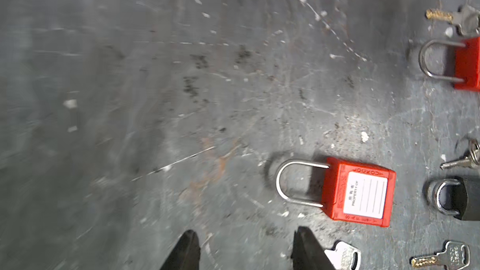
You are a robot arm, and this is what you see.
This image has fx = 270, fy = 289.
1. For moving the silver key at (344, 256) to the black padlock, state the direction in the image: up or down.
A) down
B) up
B) up
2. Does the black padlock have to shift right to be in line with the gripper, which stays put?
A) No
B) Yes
A) No
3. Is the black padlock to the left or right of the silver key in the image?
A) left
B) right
B) right
